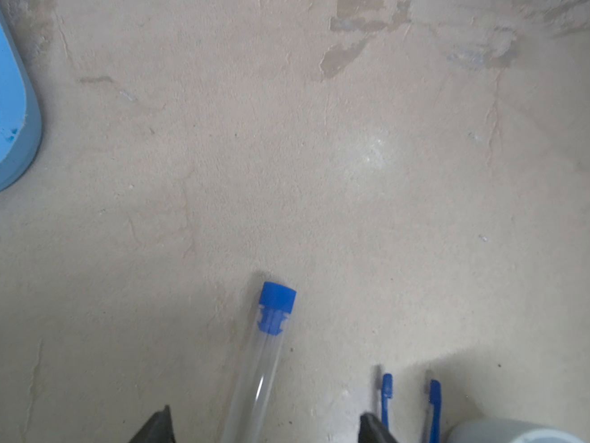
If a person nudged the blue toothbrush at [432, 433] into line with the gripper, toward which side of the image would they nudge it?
Left.
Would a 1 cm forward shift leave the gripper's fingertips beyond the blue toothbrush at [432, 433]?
No.
